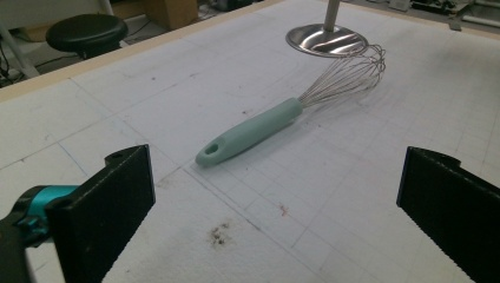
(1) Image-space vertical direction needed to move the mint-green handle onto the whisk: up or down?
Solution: up
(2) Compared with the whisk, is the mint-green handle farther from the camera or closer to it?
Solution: closer
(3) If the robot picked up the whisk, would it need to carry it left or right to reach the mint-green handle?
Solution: left
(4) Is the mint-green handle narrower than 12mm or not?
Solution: no
